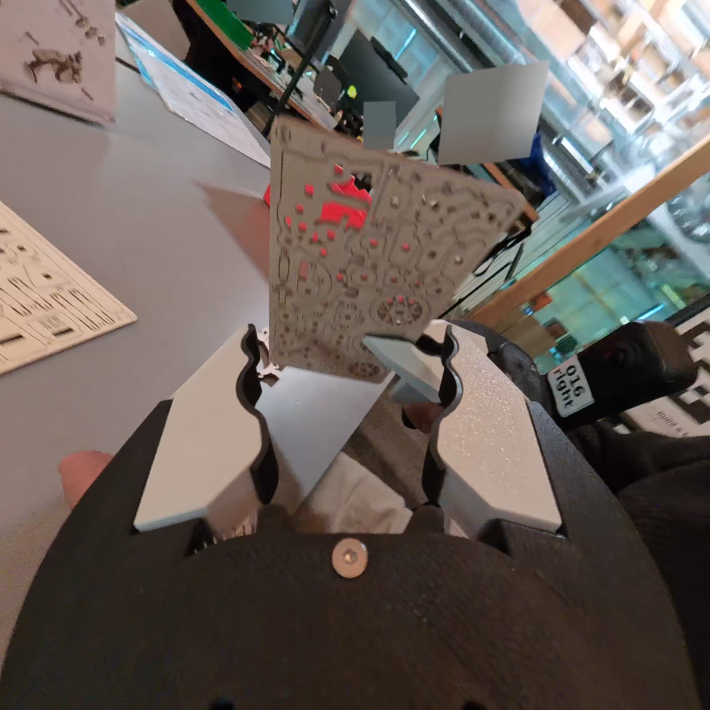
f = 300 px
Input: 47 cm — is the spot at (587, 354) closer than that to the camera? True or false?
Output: True.
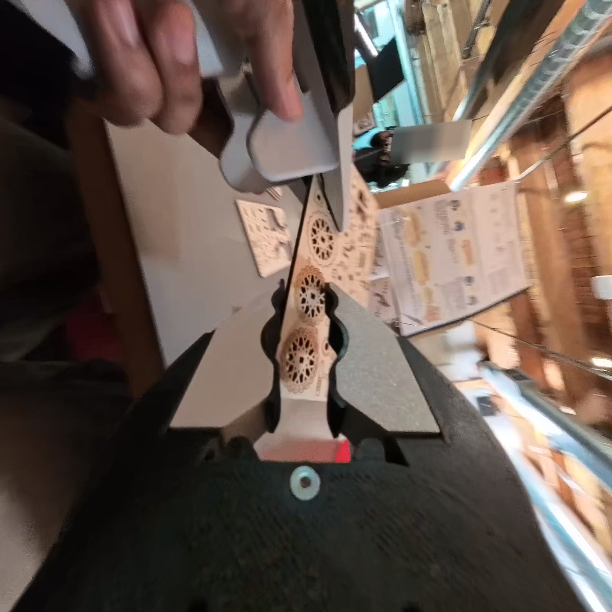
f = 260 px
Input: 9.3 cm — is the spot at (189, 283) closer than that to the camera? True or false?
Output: False.
